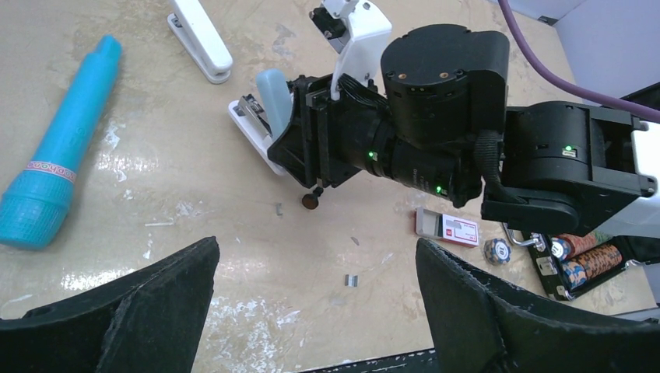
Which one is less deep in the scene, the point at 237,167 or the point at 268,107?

Going with the point at 268,107.

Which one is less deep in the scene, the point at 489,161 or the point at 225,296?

Going with the point at 489,161.

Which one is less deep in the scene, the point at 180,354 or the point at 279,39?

Going with the point at 180,354.

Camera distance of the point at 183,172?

Roughly 37.0 centimetres from the viewpoint.

